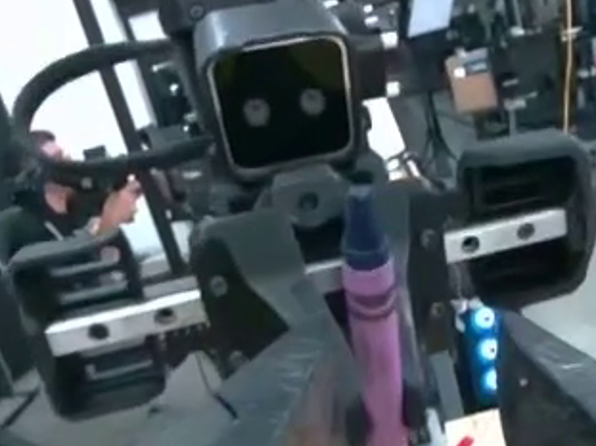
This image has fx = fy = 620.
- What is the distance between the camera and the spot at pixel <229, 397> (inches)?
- Close to 2.9 in.
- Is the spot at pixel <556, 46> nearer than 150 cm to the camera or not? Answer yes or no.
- No.
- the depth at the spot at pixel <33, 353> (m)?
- Maybe 0.191 m.
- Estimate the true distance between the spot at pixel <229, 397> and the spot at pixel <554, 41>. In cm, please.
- Roughly 397.6 cm in a straight line.
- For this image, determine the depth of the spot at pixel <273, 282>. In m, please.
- About 0.167 m from the camera.
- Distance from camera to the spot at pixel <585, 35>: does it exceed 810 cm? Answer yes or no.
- No.
